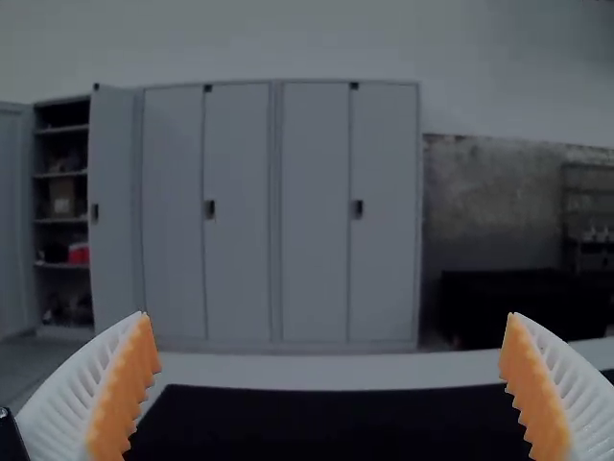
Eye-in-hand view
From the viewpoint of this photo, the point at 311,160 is 3.52 meters away.
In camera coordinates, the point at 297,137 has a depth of 3.51 meters.
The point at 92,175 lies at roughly 3.06 meters from the camera.
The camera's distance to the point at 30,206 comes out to 3.55 meters.
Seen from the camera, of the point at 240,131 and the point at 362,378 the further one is the point at 240,131.
